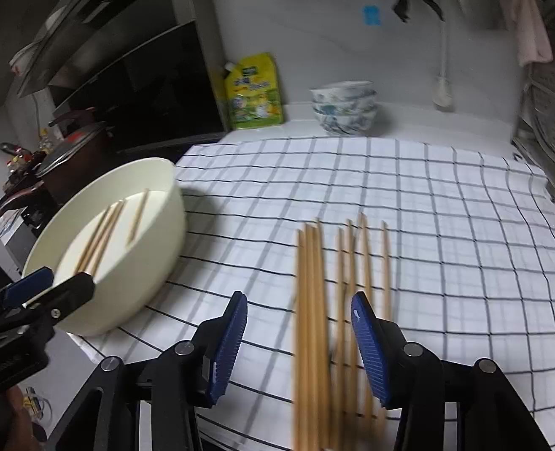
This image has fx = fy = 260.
Judging from the image, how far is the point at (221, 419) from the point at (325, 161)? In m, please. A rough figure will do.
0.36
depth of the point at (368, 178)
In m, please. A rough figure will do.
0.35
Say the depth of the point at (221, 419). In m, please. A rough figure will do.
0.15
Report the point-to-point distance between the point at (370, 413) and the point at (368, 178). In m, please. A rough figure will do.
0.29
I'd like to know which is nearer the camera: the point at (174, 90) or the point at (325, 161).
point at (325, 161)
